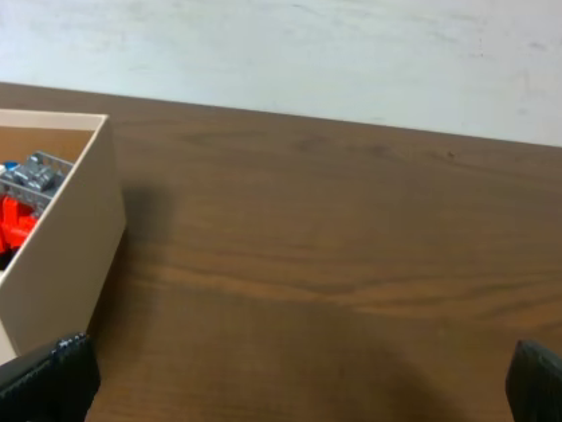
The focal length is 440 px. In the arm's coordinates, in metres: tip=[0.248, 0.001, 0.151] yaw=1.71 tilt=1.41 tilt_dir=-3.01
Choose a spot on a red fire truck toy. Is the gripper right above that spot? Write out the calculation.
Red fire truck toy: at (12, 192)
Spot straight below the gripper: below the image
Offset right in the image ≈ -0.182 m
Offset up in the image ≈ 0.179 m
Image right, in the arm's axes = (cos(yaw), sin(yaw)) = (cos(1.71), sin(1.71)) = (-0.139, 0.990)
Image up, in the arm's axes = (-sin(yaw), cos(yaw)) = (-0.990, -0.139)
Move = offset right × image right + offset up × image up = -0.182 × (-0.139, 0.990) + 0.179 × (-0.990, -0.139) = (-0.152, -0.205) m
New position = tip + move = (0.248, 0.001) + (-0.152, -0.205) = (0.096, -0.204) m
Length of the move = √((-0.152)² + (-0.205)²) = 0.255 m
Lined up (within 0.02 m)? 0.255 ≥ 0.02, so no
